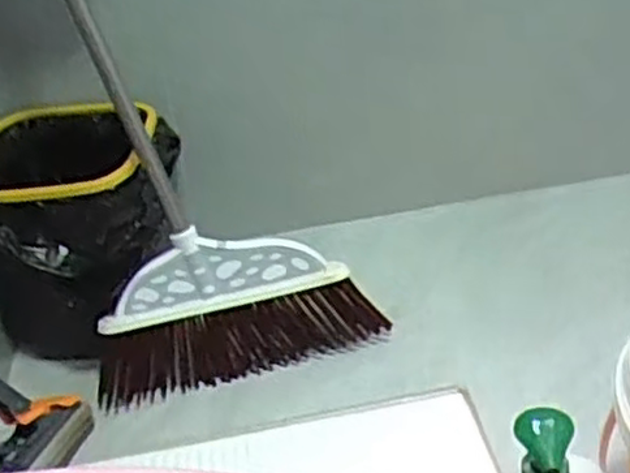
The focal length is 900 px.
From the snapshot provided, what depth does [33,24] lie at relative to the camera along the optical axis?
3.567ft

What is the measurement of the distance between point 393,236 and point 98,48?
52.9 centimetres

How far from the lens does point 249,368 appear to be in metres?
1.166

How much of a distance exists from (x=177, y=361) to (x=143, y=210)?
0.196 metres

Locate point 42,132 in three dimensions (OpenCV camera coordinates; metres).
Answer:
(-0.362, -0.138, 1.217)

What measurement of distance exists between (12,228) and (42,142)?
0.200 metres

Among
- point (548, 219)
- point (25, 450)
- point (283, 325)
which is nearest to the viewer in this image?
point (25, 450)

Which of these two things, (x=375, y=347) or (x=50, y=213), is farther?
(x=375, y=347)

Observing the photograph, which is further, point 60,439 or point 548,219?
point 548,219

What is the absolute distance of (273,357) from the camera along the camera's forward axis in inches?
45.72

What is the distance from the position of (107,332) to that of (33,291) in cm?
10.7

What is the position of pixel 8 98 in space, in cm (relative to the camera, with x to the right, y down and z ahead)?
(-39.9, -18.0, 119.6)

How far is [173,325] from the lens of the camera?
1.111 metres

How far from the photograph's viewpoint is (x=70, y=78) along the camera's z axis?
1.152 m

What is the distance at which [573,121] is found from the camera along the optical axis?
146.7 cm

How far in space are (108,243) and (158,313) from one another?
106mm

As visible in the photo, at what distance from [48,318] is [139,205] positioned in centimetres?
19.2

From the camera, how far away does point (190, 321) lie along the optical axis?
3.647ft

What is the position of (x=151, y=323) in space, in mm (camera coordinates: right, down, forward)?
(-198, 106, 1102)

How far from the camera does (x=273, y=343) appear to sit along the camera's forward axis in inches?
45.40

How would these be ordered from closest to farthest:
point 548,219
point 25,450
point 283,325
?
point 25,450 → point 283,325 → point 548,219

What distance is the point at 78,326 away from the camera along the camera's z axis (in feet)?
3.749
